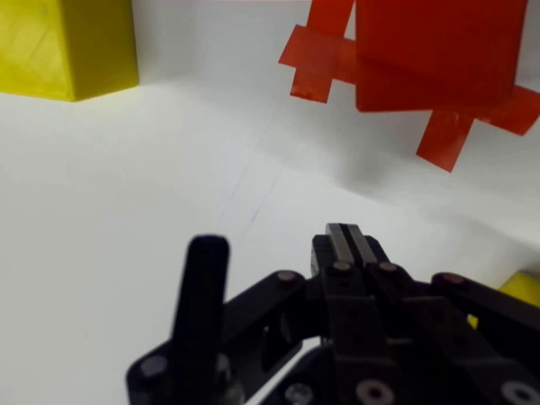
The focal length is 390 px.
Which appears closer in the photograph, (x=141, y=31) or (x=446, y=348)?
(x=446, y=348)

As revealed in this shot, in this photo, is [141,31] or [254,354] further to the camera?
[141,31]

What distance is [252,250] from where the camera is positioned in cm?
23.6

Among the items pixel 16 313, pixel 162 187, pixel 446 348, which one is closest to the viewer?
pixel 446 348

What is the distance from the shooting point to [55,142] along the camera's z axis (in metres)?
0.243

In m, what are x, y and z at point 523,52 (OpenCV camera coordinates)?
(0.104, -0.062, 0.158)

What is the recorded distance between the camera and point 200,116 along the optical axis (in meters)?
0.209

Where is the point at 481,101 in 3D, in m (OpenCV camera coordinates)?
(0.069, -0.033, 0.125)

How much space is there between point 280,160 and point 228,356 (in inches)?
5.12

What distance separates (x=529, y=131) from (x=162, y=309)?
0.245 metres

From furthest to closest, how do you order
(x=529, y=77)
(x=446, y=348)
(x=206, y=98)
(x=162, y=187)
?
(x=162, y=187), (x=206, y=98), (x=529, y=77), (x=446, y=348)

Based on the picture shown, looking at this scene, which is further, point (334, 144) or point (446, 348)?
point (334, 144)

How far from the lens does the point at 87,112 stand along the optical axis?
0.228m

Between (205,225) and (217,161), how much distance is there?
44mm

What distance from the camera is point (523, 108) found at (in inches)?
6.56

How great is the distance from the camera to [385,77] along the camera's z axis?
130 mm

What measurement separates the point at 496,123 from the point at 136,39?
0.180m

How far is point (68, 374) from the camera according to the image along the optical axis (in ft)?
1.129

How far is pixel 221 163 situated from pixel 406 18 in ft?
0.410

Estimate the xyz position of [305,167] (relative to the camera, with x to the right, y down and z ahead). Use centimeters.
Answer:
(1.9, -1.9, 20.5)

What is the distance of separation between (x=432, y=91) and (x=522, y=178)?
8.4cm

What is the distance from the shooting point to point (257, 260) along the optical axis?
23.8 centimetres

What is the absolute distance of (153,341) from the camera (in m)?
0.294
